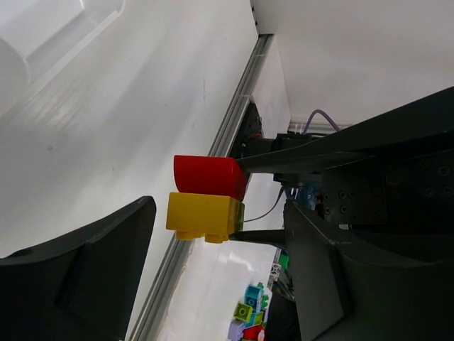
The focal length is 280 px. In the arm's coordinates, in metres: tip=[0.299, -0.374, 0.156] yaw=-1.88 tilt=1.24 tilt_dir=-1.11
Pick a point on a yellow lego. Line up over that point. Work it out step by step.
Yellow lego: pixel (196, 216)
Where the gripper would land: (54, 181)
Offset right in the image: about -0.015 m (measured parallel to the ground, though from here the point appears right of the landing spot)
Offset up in the image: about -0.004 m
Image right, in the arm's axes = (cos(yaw), sin(yaw)) = (cos(-1.88), sin(-1.88)) = (-0.304, -0.953)
Image up, in the arm's axes = (-sin(yaw), cos(yaw)) = (0.953, -0.304)
Move = offset right * image right + offset up * image up = -0.015 * (-0.304, -0.953) + (-0.004) * (0.953, -0.304) = (0.001, 0.016) m
New position = tip + move = (0.299, -0.374) + (0.001, 0.016) = (0.300, -0.358) m
Distance to move = sqrt(0.001^2 + 0.016^2) = 0.016 m
Already lined up (within 0.02 m)? 0.016 < 0.02, so yes
